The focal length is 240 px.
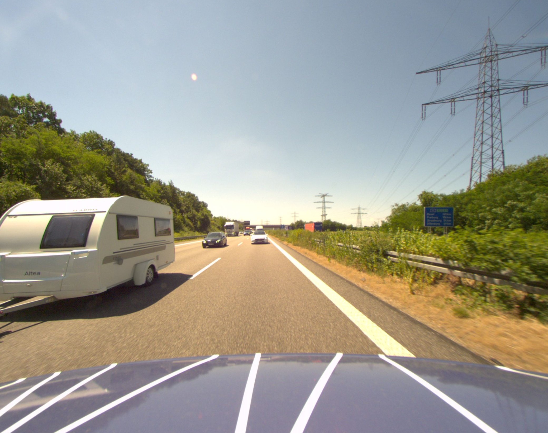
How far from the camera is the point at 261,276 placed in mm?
8468

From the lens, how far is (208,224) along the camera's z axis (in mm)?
76007

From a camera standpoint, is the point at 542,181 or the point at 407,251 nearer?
the point at 407,251

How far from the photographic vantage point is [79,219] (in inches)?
198

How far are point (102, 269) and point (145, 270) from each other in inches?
71.7

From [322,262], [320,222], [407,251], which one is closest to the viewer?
[407,251]

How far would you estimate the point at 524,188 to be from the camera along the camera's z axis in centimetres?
2886

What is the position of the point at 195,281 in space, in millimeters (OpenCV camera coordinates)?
(-2648, 2177, 7660)

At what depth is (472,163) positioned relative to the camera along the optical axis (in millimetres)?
55048

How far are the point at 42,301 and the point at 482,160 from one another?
6684cm

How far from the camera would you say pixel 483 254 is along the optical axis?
4.64 m

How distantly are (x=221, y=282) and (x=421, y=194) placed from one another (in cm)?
4835

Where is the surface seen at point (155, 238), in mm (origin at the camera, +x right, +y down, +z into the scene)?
(-3736, 699, 7193)

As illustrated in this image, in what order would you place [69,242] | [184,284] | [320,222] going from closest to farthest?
[69,242] < [184,284] < [320,222]

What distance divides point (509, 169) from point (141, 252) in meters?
53.6

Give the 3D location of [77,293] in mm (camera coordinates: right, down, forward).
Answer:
(-3904, 1525, 4376)

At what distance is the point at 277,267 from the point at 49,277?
292 inches

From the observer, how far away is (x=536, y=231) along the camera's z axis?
2516cm

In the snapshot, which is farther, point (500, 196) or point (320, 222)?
point (320, 222)

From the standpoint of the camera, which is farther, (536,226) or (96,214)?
(536,226)

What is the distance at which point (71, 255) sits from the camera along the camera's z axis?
4.62 meters

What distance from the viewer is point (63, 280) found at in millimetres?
4367

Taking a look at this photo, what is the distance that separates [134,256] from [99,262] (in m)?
1.38
